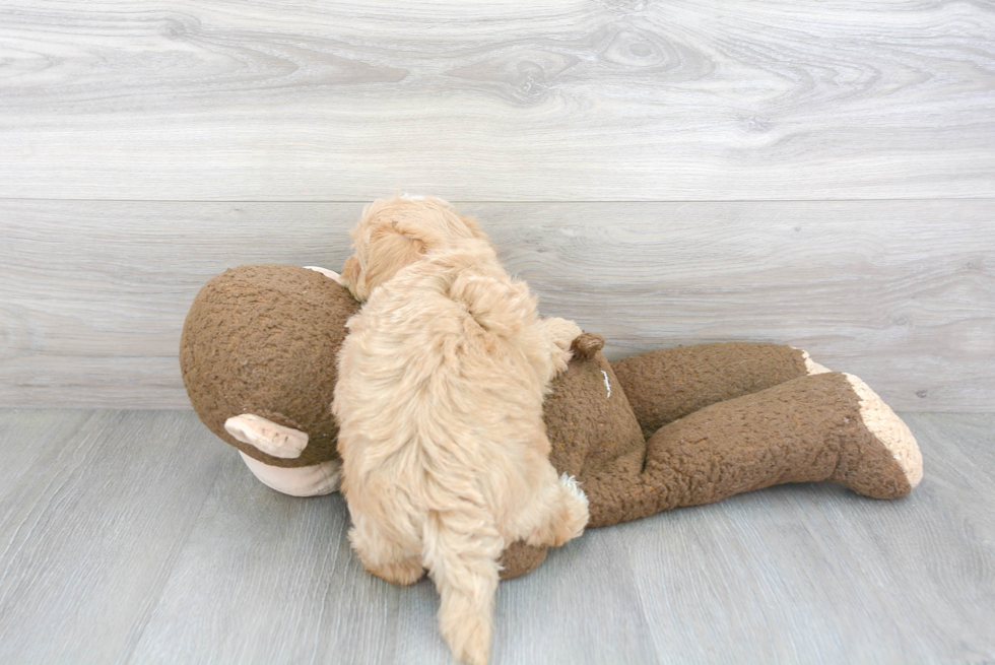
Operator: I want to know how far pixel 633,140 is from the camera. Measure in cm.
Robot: 57.9 cm
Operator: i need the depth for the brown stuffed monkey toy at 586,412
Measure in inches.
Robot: 20.8 in
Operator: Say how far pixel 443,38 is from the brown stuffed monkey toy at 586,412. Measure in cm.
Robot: 27.9 cm
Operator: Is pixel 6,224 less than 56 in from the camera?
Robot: Yes
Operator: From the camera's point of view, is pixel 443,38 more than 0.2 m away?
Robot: Yes
